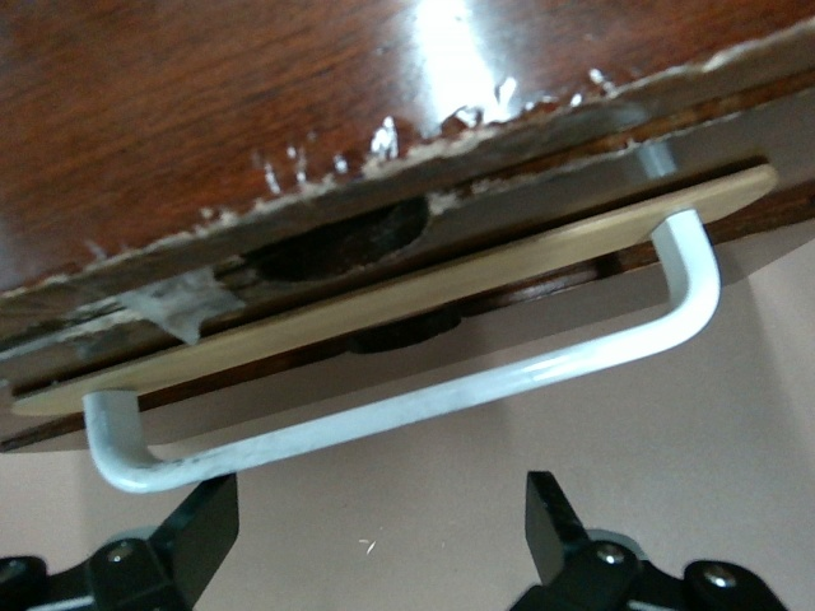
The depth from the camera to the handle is 12.5 cm.
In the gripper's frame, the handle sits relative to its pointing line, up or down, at 2.8 cm up.
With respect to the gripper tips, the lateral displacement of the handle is 6.3 cm to the left.
